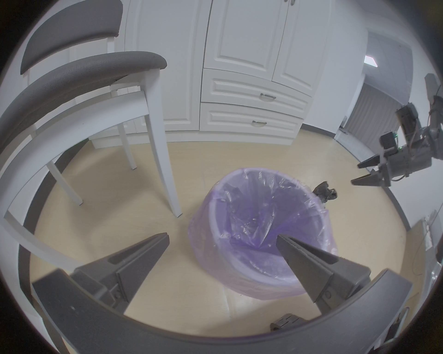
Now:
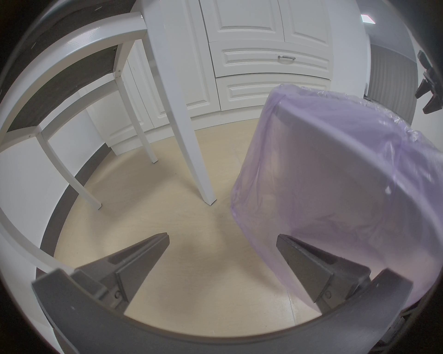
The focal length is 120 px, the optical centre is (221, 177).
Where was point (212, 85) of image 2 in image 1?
[196, 108]
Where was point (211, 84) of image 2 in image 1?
[195, 106]
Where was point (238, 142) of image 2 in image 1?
[207, 165]
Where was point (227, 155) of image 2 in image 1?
[195, 176]
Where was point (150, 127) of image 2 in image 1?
[132, 131]
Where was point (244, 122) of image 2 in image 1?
[217, 143]
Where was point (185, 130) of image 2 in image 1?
[167, 177]
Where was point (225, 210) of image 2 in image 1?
[187, 222]
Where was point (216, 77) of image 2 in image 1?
[201, 102]
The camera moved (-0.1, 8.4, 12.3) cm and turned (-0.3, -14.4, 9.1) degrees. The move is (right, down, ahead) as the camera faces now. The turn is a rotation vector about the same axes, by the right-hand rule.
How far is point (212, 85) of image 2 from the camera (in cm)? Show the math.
Match in image 1: (196, 108)
Lens distortion: too large to triangulate
Depth ≈ 51.7 cm
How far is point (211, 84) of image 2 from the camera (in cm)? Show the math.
Match in image 1: (195, 106)
Lens distortion: too large to triangulate
Depth ≈ 51.2 cm
